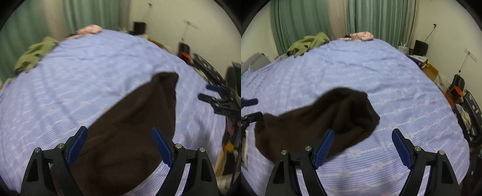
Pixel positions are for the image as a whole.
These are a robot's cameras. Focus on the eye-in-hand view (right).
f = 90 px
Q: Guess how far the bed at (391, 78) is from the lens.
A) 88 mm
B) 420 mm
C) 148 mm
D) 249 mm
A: B) 420 mm
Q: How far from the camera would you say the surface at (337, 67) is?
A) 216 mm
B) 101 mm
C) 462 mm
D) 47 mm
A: C) 462 mm
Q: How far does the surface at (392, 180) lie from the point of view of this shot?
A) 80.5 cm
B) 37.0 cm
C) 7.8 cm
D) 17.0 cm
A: D) 17.0 cm
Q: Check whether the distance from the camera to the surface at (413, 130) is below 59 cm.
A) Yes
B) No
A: A) Yes
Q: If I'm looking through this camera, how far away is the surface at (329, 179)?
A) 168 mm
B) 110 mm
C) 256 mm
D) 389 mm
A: A) 168 mm
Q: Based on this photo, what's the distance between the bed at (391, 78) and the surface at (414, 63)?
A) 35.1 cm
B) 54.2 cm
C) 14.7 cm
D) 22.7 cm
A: A) 35.1 cm
